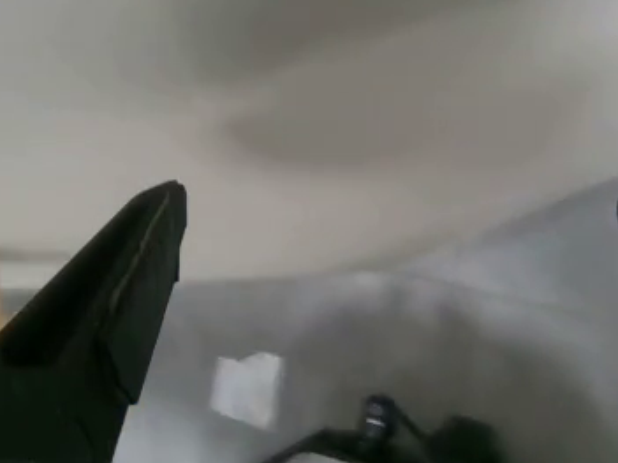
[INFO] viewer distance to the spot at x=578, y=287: 62.1 centimetres
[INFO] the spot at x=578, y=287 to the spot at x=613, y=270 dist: 4.2 centimetres
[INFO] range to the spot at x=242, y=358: 85.5 centimetres
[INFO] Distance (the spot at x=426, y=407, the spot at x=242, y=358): 28.3 centimetres
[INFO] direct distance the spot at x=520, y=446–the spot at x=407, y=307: 20.7 centimetres
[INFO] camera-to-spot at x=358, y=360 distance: 76.1 centimetres
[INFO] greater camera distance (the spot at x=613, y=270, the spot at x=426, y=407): The spot at x=426, y=407
